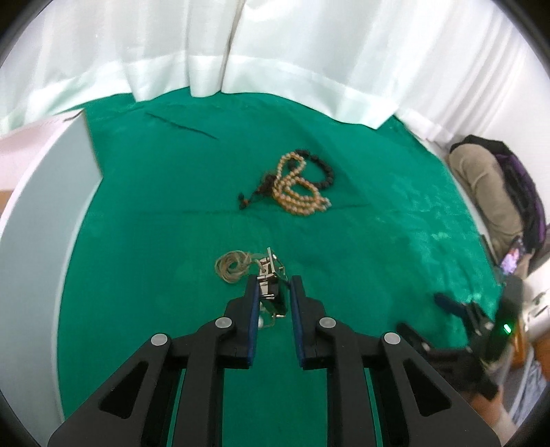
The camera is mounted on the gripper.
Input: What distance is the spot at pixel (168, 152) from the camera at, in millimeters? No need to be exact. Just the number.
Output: 250
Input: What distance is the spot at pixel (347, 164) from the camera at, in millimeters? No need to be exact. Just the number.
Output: 332
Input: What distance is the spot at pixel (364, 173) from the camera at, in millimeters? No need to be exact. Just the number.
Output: 333
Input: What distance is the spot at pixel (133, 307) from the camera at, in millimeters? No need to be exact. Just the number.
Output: 144
